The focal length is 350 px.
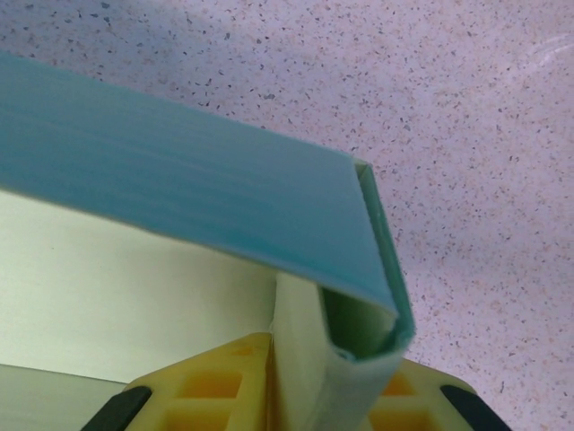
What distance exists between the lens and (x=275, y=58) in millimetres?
231

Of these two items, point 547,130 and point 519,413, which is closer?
point 519,413

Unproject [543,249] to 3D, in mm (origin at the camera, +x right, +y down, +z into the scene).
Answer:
(198, 23, 271)

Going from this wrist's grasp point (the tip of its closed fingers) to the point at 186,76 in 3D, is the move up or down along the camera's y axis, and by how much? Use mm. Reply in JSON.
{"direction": "up", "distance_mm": 121}

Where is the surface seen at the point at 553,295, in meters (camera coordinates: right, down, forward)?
(0.204, 0.059, 0.267)

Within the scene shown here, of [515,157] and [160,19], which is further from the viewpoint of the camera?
[515,157]

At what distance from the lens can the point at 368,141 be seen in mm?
241

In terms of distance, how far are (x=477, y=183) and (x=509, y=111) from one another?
73 millimetres

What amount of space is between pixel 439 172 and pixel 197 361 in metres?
0.230

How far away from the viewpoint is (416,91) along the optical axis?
258mm

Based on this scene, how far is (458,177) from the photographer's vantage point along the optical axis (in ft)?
0.846

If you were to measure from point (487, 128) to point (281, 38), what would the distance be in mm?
172

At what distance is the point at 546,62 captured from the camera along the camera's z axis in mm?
301

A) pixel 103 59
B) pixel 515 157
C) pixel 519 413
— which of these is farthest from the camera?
pixel 515 157

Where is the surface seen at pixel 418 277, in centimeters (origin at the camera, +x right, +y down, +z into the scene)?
(8.8, 3.9, 23.7)

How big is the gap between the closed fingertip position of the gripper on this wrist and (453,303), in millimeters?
188

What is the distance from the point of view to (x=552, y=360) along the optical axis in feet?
0.848

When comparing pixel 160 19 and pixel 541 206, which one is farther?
pixel 541 206

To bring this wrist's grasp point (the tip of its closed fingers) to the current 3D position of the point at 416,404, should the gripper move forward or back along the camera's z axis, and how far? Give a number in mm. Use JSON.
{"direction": "back", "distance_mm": 34}

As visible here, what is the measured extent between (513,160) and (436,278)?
4.76 inches

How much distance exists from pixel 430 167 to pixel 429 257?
0.212ft

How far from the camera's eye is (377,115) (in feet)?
0.807

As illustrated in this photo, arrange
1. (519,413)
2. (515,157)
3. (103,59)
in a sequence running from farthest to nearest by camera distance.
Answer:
(515,157), (519,413), (103,59)

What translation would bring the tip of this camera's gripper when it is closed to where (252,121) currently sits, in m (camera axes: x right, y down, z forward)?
(-0.024, -0.096, 0.127)

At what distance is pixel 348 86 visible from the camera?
0.243m

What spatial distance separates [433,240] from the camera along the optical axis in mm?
245
